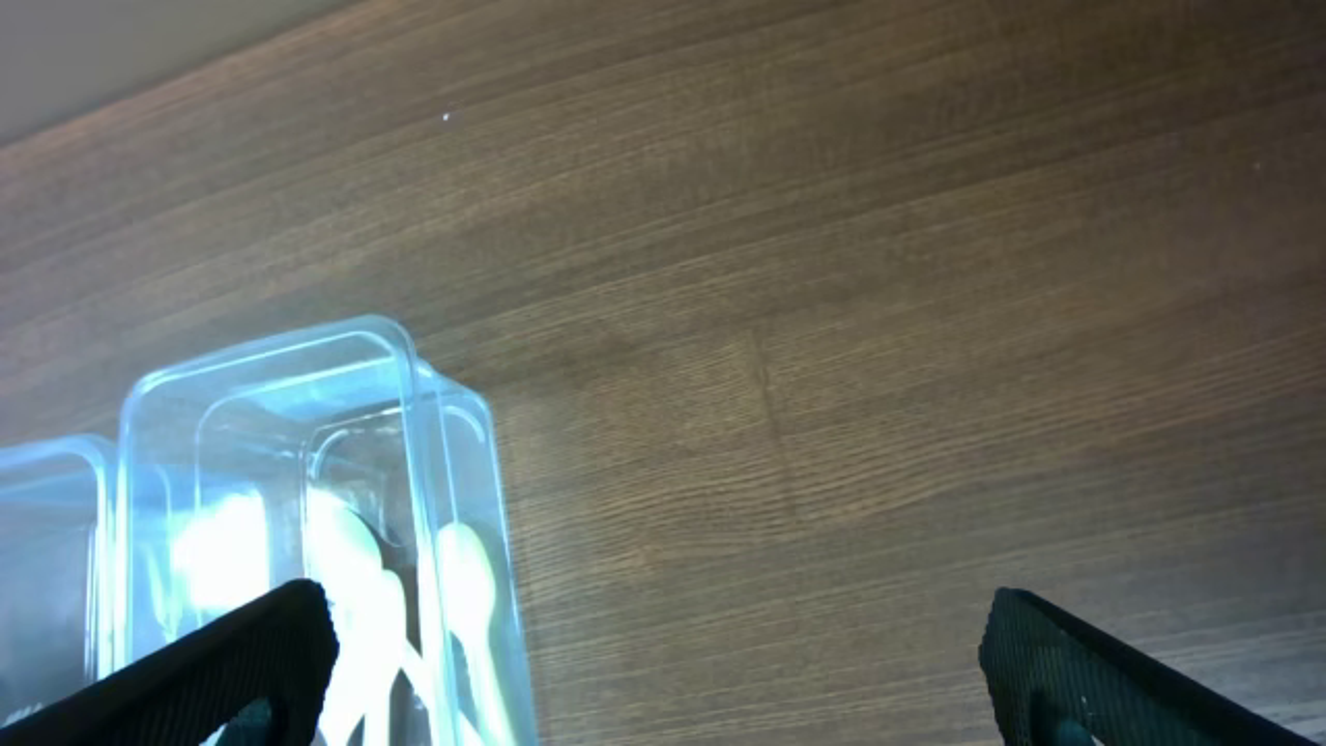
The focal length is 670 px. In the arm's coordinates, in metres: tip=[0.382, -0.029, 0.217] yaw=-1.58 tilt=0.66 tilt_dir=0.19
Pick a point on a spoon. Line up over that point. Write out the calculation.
Spoon: at (463, 556)
Where the gripper would land: (730, 550)
Offset right in the picture ~ -0.134 m
Offset up in the picture ~ -0.005 m
Picture right, in the arm's axes = (cos(yaw), sin(yaw)) = (cos(-1.58), sin(-1.58)) = (-0.009, -1.000)
Picture up, in the arm's axes = (-sin(yaw), cos(yaw)) = (1.000, -0.009)
Move = offset right * picture right + offset up * picture up = -0.134 * (-0.009, -1.000) + (-0.005) * (1.000, -0.009) = (-0.004, 0.134) m
New position = tip + move = (0.382, -0.029) + (-0.004, 0.134) = (0.378, 0.105) m
Distance to move = sqrt((-0.004)**2 + 0.134**2) = 0.134 m
Lined up to begin with (within 0.02 m)? 0.134 >= 0.02, so no
